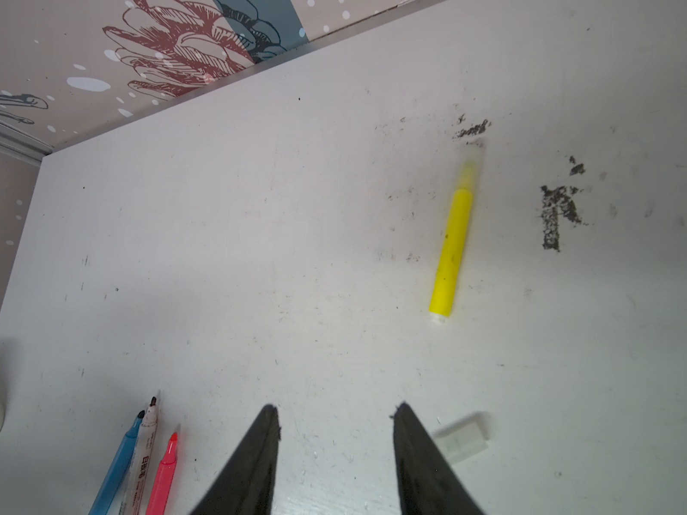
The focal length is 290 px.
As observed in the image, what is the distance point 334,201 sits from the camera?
0.29m

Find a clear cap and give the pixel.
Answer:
(459, 435)

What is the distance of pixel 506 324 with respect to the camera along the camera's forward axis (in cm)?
21.2

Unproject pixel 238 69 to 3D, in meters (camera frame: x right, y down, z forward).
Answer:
(-0.154, -0.257, 0.416)

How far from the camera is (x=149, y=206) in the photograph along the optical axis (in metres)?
0.40

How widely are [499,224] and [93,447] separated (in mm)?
494

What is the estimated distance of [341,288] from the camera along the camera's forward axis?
0.867 ft

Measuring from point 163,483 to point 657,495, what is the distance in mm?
378

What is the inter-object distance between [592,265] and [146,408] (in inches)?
17.18

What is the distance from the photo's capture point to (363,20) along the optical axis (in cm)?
34.9

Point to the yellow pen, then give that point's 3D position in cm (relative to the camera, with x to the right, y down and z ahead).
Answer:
(451, 250), at (8.2, -0.5, 22.4)

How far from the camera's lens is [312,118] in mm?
319

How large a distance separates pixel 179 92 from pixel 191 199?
21.4cm

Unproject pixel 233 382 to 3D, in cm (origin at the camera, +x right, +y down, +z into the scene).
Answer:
(-11.0, 11.6, 28.6)

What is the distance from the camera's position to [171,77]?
43.2 cm

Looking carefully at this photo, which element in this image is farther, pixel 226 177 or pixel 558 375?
pixel 226 177

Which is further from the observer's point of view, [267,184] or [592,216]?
[267,184]

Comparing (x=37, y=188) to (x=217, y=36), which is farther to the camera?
(x=37, y=188)

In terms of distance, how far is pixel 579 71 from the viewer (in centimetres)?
22.9
